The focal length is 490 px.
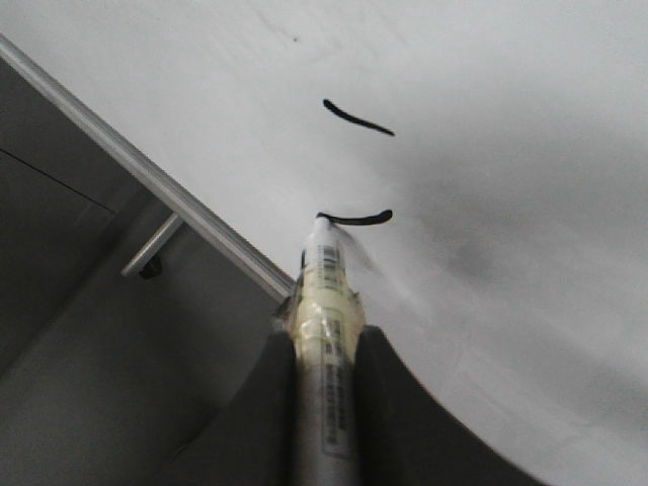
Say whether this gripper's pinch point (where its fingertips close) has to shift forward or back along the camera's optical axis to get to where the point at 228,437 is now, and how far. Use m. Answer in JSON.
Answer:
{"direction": "back", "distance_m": 0.045}

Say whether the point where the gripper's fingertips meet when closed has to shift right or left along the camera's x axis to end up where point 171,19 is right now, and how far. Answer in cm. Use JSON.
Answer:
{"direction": "left", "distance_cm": 6.1}

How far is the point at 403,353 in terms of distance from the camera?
200mm

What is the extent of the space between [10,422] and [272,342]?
1.44m

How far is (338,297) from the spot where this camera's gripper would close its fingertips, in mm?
21

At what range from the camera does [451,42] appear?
120 mm

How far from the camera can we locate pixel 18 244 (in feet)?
3.50

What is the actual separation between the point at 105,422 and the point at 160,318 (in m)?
0.27

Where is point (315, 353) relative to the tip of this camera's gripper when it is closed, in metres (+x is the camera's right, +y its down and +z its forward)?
(-0.004, -0.004, -0.005)

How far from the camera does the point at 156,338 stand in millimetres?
1206

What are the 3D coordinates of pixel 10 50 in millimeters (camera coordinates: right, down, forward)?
(-211, -121, 332)

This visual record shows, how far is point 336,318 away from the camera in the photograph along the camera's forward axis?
12.4cm

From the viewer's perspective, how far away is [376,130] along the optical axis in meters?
0.15

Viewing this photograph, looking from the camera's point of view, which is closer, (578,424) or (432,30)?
(432,30)

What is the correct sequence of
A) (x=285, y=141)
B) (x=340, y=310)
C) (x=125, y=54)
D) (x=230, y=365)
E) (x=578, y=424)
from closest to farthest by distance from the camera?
1. (x=340, y=310)
2. (x=578, y=424)
3. (x=285, y=141)
4. (x=125, y=54)
5. (x=230, y=365)

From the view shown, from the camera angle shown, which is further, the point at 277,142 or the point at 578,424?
the point at 277,142

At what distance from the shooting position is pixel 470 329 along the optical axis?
0.17m

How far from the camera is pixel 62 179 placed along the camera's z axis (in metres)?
1.04

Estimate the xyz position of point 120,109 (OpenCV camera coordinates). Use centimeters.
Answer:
(-11.0, -6.5, 26.4)

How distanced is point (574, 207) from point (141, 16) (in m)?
0.18

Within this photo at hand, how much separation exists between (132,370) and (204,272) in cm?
28.4

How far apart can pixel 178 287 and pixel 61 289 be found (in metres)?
0.30

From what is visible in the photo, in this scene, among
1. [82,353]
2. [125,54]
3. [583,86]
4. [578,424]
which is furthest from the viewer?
[82,353]

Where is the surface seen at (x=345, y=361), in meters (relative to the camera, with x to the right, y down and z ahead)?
(0.004, 0.029, 0.111)

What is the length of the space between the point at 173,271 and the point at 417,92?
47.06 inches

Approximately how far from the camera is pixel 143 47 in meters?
0.22

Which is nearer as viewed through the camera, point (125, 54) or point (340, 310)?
point (340, 310)
